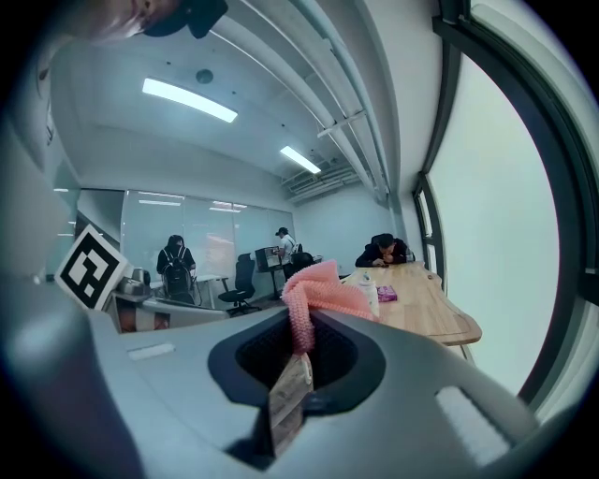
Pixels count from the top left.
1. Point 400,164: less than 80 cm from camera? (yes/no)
No
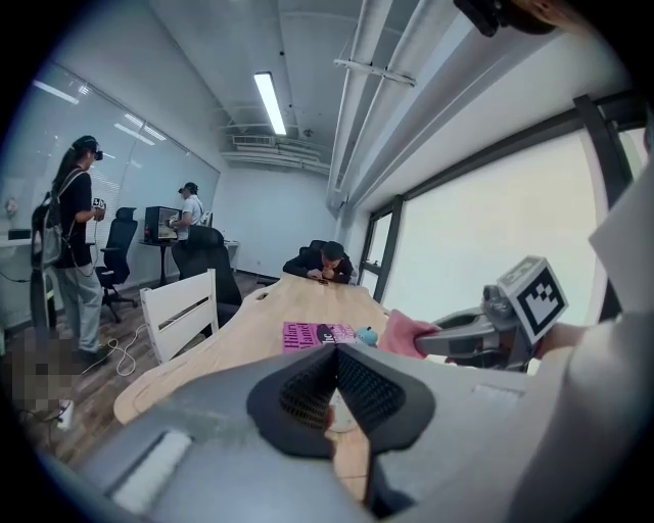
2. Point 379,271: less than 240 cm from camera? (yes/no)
Yes
